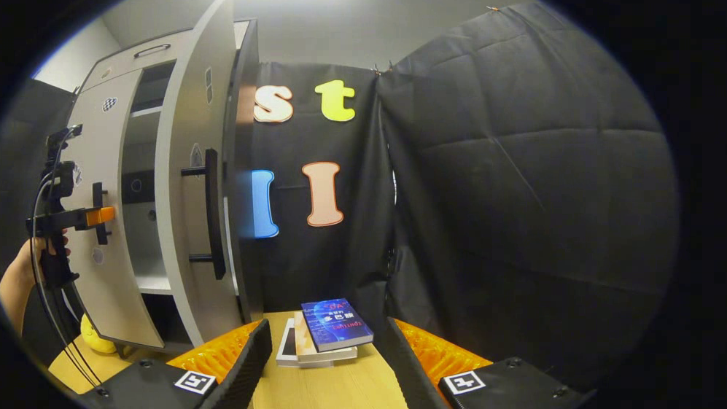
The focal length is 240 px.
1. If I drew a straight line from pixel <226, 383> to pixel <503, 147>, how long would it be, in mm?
It's about 637 millimetres.
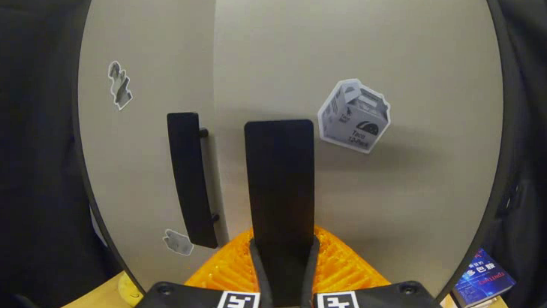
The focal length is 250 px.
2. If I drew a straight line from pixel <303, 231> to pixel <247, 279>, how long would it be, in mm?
It's about 44 millimetres.
